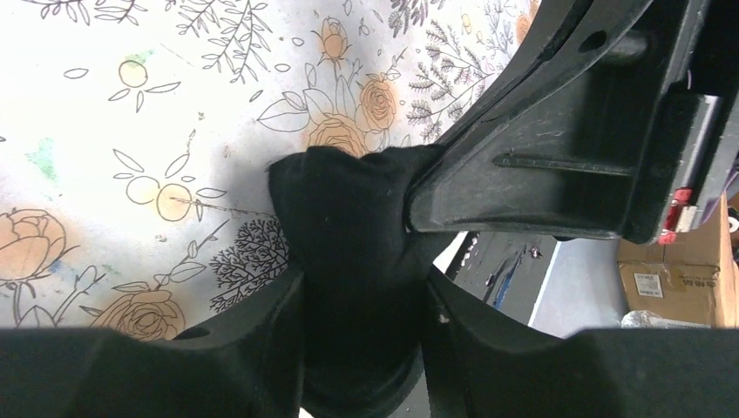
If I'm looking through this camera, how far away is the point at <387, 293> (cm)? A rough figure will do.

12 cm.

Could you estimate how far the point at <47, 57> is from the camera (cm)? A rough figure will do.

10 cm.

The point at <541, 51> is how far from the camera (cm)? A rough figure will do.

13 cm.

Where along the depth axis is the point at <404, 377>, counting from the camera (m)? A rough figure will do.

0.13 m.

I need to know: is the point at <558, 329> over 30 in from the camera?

No.

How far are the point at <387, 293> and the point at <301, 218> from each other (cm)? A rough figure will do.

4 cm.

